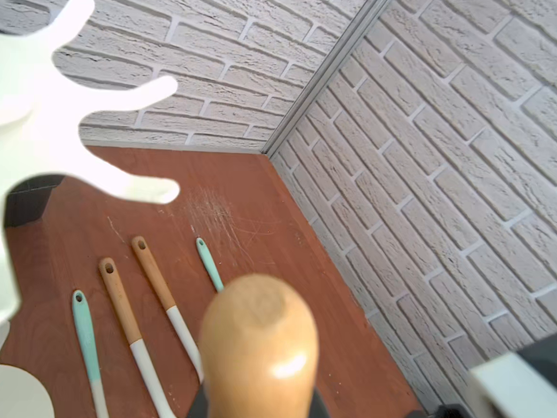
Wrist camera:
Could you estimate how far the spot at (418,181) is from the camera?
~0.704 metres
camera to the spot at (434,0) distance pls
~0.649 metres
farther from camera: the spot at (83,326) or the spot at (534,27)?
the spot at (534,27)
